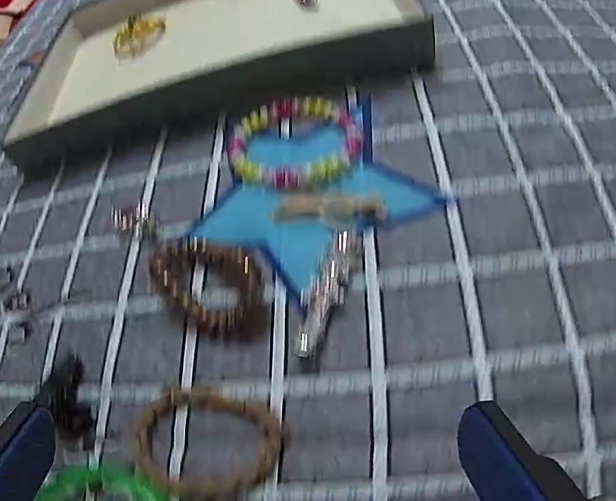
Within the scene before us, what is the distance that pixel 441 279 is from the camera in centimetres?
19.1

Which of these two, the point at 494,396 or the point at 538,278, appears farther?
the point at 538,278

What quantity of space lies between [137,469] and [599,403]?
17.8 centimetres

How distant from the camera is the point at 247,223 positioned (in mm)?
229

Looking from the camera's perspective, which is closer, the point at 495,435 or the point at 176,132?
the point at 495,435

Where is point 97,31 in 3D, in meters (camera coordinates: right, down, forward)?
(-0.201, -0.219, 0.407)

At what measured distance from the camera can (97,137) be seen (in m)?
0.279

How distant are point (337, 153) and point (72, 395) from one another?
17.3cm

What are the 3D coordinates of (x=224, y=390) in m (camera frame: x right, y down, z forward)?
(-0.033, 0.055, 0.183)

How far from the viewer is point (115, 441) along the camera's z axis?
177 millimetres

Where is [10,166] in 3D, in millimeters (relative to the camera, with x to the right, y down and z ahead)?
(-225, -67, 312)

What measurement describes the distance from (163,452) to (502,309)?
145 mm

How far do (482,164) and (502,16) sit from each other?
0.151 meters

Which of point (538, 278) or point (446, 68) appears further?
point (446, 68)

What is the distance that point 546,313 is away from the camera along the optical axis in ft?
0.567

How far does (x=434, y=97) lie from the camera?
253 millimetres

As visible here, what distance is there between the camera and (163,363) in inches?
7.66

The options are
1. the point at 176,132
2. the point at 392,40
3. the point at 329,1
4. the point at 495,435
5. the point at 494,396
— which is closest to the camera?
the point at 495,435

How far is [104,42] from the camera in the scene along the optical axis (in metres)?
0.386

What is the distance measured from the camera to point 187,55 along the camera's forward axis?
0.328 metres

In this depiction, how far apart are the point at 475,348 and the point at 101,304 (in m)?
0.172

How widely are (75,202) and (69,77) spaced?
17.0 cm

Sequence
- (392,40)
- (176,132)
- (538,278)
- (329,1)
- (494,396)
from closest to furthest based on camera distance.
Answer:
(494,396)
(538,278)
(392,40)
(176,132)
(329,1)
